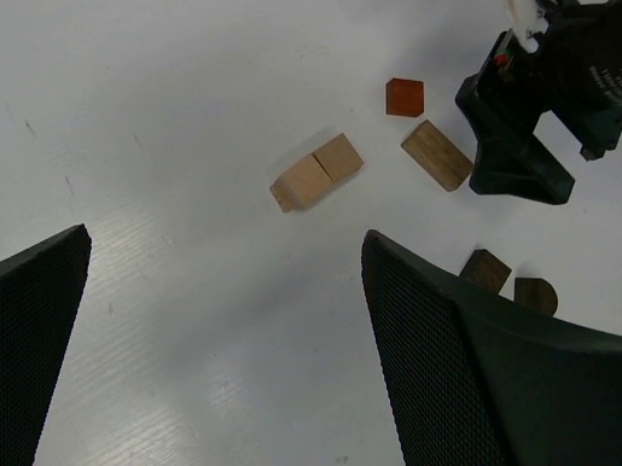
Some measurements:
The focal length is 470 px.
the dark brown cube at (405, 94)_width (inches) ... 1.3
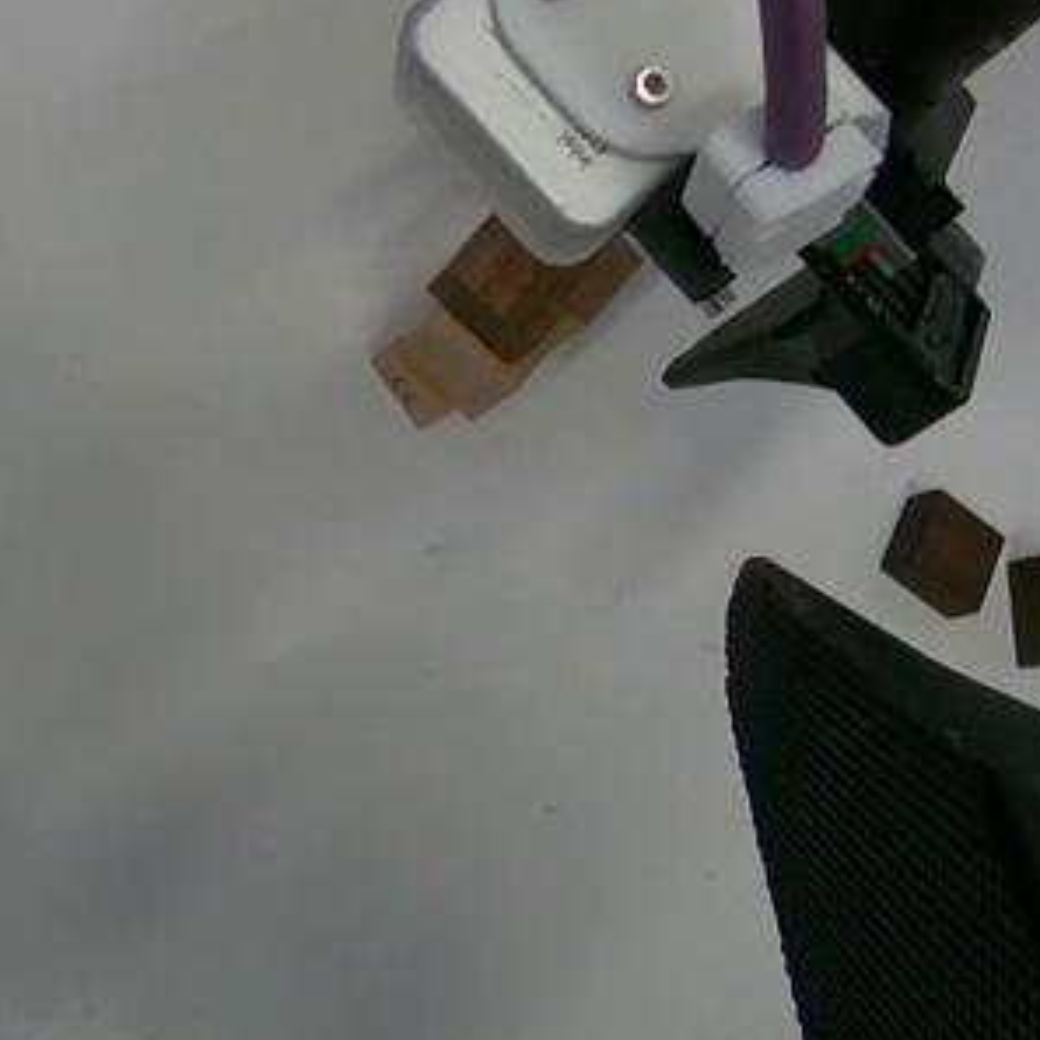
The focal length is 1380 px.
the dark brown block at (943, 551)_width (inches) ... 1.3
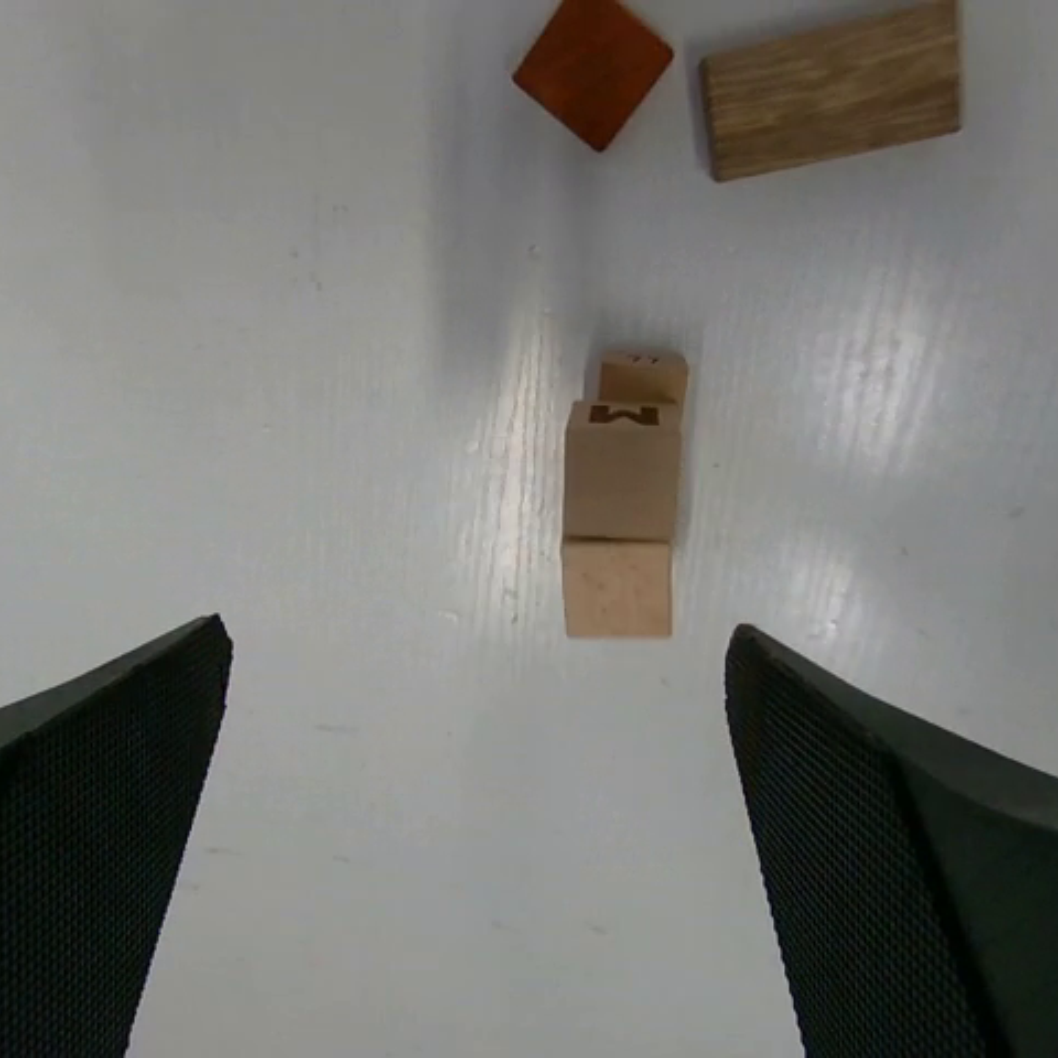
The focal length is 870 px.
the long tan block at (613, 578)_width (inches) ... 1.2
